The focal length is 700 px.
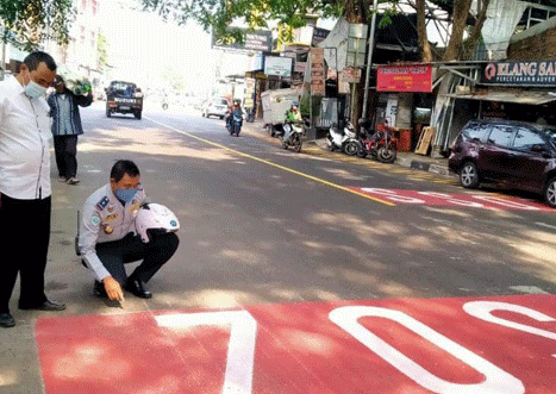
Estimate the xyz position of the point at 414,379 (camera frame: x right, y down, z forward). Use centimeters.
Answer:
(84, 111, 424)

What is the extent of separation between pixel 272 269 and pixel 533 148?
31.2 ft

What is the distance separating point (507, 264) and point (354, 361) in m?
3.78

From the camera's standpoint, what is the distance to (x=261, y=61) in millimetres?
51811

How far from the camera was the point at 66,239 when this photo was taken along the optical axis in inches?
302

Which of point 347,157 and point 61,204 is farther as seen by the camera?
point 347,157

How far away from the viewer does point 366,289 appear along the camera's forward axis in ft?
20.7

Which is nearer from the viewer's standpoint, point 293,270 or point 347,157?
point 293,270

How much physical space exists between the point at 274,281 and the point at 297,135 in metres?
18.4

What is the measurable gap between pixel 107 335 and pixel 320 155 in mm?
19525

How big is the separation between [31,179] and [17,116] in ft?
1.38

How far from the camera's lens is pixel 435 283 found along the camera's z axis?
6650 millimetres

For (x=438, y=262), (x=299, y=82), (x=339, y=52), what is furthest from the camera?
(x=299, y=82)

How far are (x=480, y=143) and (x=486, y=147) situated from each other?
255 mm

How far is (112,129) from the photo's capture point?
88.8 ft

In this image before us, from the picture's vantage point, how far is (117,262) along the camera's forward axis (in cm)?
544

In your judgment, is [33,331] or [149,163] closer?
[33,331]

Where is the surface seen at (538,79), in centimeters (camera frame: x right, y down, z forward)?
(742, -336, 1973)

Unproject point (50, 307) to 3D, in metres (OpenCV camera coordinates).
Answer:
(-1.65, 0.81, 5.20)

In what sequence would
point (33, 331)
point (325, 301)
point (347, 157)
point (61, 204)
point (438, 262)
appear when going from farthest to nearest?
point (347, 157), point (61, 204), point (438, 262), point (325, 301), point (33, 331)

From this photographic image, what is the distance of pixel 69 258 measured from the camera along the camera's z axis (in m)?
6.86

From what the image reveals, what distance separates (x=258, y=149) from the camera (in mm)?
23829

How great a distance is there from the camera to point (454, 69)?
76.4 ft
